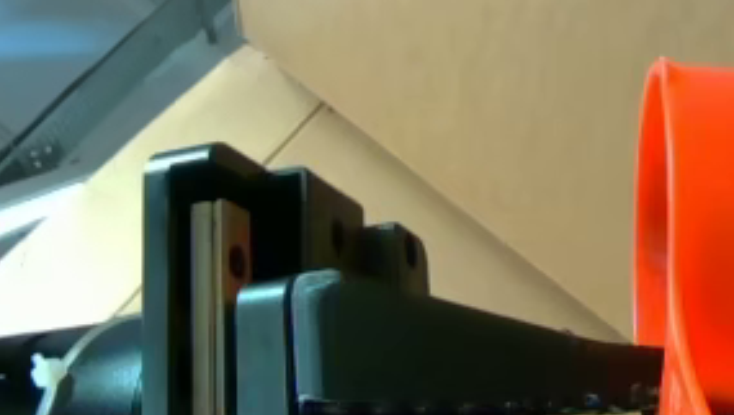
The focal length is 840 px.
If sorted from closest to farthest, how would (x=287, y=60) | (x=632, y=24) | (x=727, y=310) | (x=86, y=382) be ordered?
(x=727, y=310) < (x=86, y=382) < (x=632, y=24) < (x=287, y=60)

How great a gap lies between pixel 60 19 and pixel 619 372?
106.71 inches

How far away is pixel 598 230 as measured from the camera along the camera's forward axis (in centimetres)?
79.4

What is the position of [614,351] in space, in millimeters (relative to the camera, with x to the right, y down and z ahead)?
(38, 22, 124)

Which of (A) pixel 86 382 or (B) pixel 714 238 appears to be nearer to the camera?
(B) pixel 714 238

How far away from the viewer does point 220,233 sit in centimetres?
14.1

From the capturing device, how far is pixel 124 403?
5.53 inches

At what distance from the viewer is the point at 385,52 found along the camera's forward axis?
80.6 centimetres

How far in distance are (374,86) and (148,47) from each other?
2.02 metres

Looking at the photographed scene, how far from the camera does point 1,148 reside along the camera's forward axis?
8.885 feet

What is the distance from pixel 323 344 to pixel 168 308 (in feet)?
0.09

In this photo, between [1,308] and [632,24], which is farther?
[1,308]

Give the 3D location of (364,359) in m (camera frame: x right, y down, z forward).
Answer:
(0.000, 0.022, 0.121)

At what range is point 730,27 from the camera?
52.5 cm

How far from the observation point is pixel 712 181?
0.11 metres

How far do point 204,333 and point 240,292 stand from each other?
0.01 metres

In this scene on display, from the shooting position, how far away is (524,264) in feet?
3.35

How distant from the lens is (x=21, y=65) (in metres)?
2.65

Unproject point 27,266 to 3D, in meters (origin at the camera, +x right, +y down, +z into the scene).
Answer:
(-0.377, 0.070, 1.009)

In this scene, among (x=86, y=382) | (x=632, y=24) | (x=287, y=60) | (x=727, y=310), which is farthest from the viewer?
(x=287, y=60)

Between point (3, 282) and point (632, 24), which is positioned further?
point (3, 282)

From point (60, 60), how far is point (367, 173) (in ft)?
6.19

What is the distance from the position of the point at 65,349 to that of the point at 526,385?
0.276 feet
